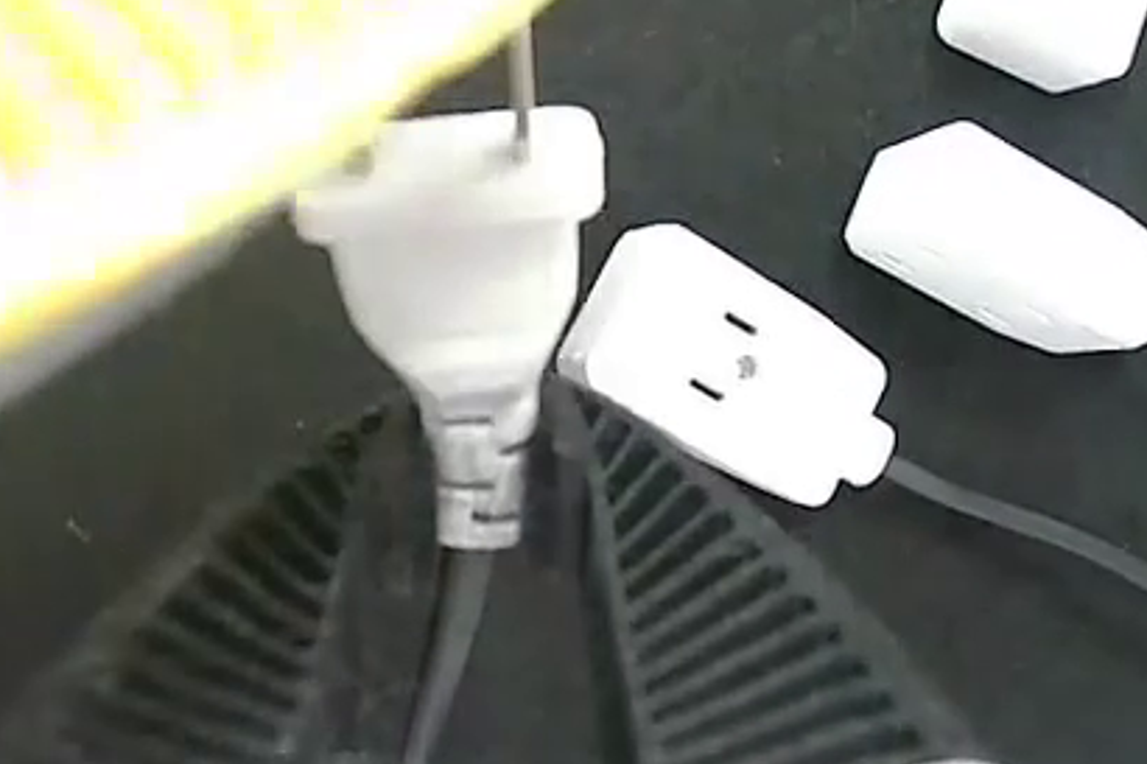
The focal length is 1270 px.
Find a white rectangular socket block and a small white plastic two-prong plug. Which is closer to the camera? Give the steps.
White rectangular socket block: at (734, 359), depth ≈ 20.5 cm
Small white plastic two-prong plug: at (451, 239), depth ≈ 10.4 cm
Compare the depths: 10.4 < 20.5
Answer: small white plastic two-prong plug
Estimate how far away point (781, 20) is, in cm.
22.9
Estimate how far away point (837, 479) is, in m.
0.229
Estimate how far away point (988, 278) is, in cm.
21.0
